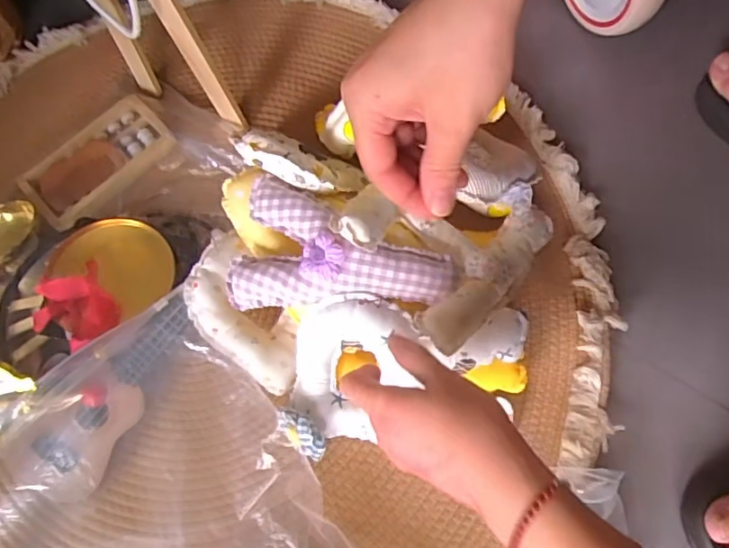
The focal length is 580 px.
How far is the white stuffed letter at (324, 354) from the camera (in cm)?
49.1
